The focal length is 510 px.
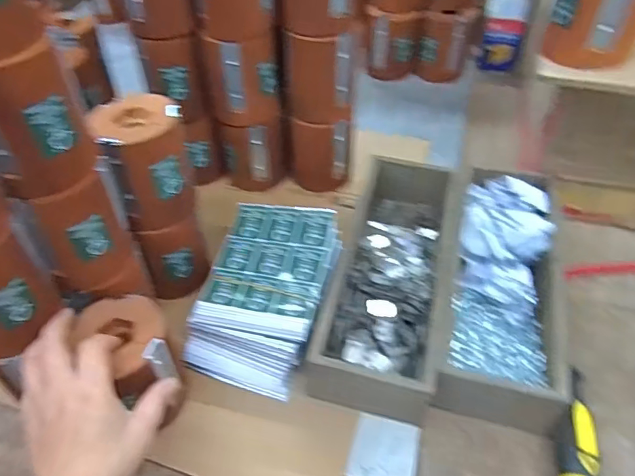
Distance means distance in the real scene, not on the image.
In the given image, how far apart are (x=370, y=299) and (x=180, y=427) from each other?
0.209m

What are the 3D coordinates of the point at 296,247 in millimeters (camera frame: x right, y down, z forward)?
(-23, 9, 509)

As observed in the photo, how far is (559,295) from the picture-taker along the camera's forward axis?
18.67 inches

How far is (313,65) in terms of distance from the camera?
54.2cm

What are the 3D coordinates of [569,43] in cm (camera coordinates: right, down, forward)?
(21.4, -16.8, 46.1)

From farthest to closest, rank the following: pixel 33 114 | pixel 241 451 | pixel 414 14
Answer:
pixel 414 14
pixel 241 451
pixel 33 114

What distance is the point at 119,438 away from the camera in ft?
1.077

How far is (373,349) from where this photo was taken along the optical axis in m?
0.456

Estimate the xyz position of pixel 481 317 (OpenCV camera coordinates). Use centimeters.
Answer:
(15.6, 7.6, 51.0)

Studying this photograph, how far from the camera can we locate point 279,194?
0.658 meters

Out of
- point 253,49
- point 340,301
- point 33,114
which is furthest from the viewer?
point 253,49

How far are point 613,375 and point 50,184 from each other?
1.650ft

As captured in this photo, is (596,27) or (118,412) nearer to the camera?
(118,412)

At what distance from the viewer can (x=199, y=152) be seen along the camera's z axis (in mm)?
623

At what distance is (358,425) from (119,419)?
20.7 centimetres

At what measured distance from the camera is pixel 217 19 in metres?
0.504

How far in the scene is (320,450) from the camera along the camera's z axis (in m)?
0.437

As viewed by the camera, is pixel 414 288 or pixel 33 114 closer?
pixel 33 114

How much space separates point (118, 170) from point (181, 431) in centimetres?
23.3

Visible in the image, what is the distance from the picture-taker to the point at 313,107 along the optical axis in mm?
577

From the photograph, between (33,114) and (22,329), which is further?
(22,329)

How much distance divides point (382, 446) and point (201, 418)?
0.158m

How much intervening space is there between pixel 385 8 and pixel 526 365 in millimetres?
539
